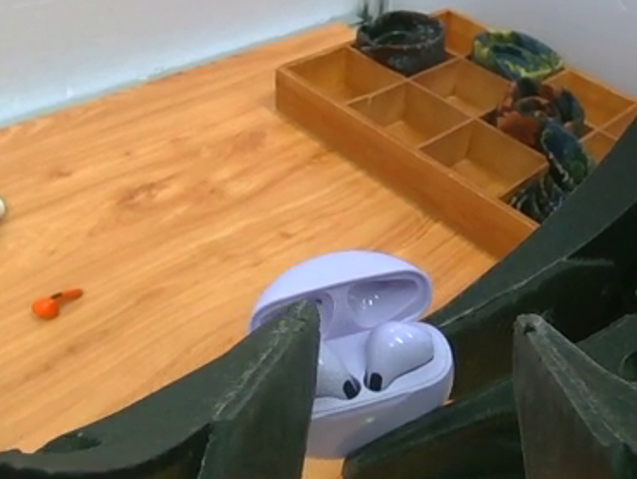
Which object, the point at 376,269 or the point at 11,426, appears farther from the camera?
the point at 11,426

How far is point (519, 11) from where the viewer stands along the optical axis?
0.74 meters

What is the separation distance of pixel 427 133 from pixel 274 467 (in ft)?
1.86

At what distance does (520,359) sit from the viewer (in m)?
0.14

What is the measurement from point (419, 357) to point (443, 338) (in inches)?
0.44

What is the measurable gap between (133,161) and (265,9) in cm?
29.4

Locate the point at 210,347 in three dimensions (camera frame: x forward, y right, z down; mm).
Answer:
(460, -70, 71)

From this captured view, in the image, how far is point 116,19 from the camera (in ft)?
2.24

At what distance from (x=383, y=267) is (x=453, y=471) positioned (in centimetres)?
5.8

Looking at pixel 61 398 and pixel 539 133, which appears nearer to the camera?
pixel 61 398

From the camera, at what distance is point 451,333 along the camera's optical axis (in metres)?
0.18

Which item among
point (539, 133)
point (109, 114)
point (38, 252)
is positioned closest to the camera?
point (38, 252)

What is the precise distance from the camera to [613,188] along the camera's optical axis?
17.2 centimetres

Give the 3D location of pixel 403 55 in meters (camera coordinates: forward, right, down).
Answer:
(0.654, 0.084, -0.180)

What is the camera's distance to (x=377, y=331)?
163mm

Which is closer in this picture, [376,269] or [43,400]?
[376,269]

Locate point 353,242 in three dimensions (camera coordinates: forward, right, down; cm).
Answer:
(54.4, 3.0, 0.2)

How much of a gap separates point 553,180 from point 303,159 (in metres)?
0.23

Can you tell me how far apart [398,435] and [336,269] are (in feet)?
0.15

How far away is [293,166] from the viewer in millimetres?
614

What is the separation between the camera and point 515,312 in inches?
7.12

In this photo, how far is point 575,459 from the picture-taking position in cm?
8.8

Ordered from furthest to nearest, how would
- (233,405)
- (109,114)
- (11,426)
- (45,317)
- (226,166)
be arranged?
(109,114), (226,166), (45,317), (11,426), (233,405)
